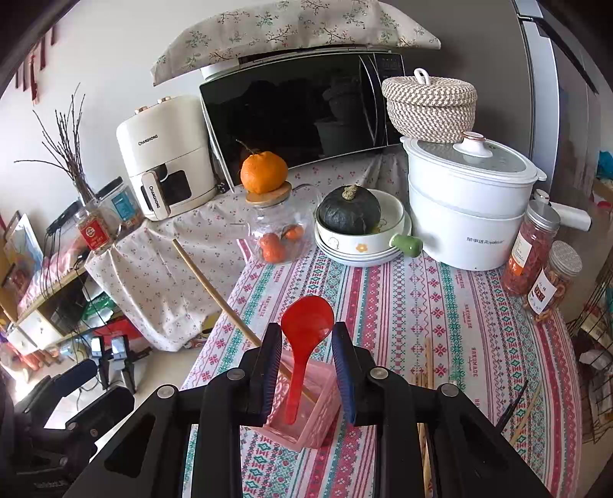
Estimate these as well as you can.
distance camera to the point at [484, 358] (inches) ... 9
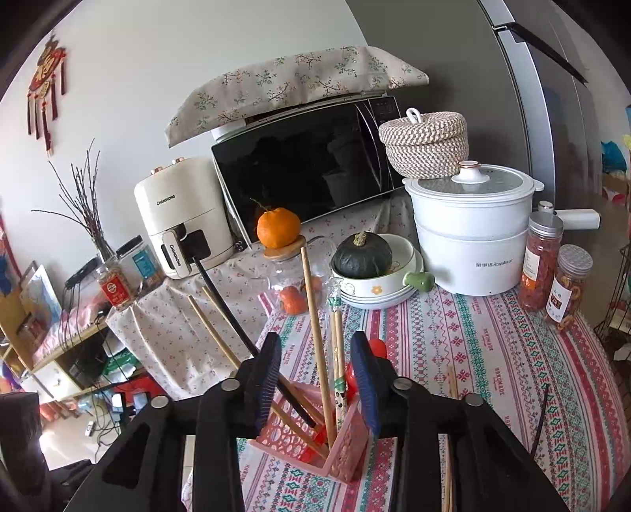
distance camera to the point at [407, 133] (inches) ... 12
